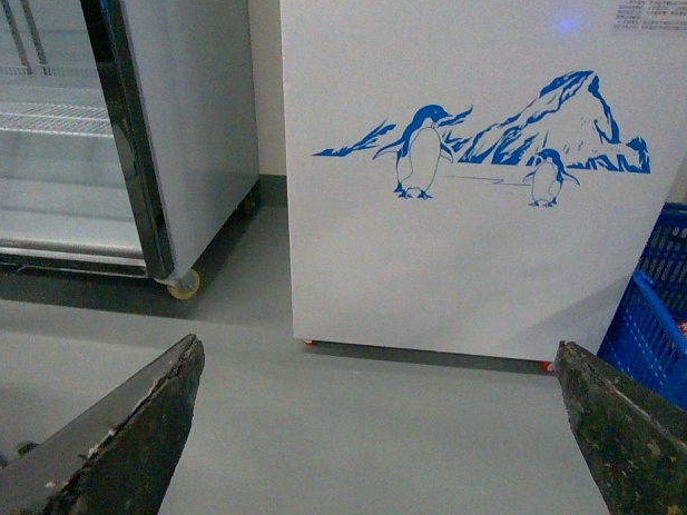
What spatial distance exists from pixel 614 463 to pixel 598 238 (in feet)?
2.118

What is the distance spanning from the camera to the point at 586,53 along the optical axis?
0.520m

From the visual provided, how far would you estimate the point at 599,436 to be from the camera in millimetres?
84

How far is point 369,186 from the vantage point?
63.9cm

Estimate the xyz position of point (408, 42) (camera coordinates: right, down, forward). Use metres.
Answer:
(0.079, -0.262, 0.542)

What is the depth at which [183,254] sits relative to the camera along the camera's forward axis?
852 mm

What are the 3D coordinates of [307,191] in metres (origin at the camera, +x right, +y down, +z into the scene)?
(-0.052, -0.095, 0.646)

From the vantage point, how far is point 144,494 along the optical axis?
0.077 metres

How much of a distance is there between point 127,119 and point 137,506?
703 mm

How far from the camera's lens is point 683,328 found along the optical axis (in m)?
0.725

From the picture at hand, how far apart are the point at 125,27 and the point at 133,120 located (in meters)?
0.127

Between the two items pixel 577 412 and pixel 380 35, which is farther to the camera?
pixel 380 35

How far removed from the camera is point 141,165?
0.708 m

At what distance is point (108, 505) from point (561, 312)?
0.752m

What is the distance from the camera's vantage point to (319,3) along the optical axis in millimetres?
526

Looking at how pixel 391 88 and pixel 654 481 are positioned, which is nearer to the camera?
pixel 654 481

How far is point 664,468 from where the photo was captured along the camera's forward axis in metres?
0.070

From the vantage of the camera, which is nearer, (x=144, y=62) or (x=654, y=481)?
(x=654, y=481)

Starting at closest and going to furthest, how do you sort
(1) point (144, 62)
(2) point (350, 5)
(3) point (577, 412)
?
(3) point (577, 412)
(2) point (350, 5)
(1) point (144, 62)

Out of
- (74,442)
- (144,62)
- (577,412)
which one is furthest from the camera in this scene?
(144,62)

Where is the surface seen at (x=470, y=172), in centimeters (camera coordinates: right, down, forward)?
(17.2, -11.5, 60.5)

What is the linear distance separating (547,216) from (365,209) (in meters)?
0.256

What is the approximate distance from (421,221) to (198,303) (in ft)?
1.577
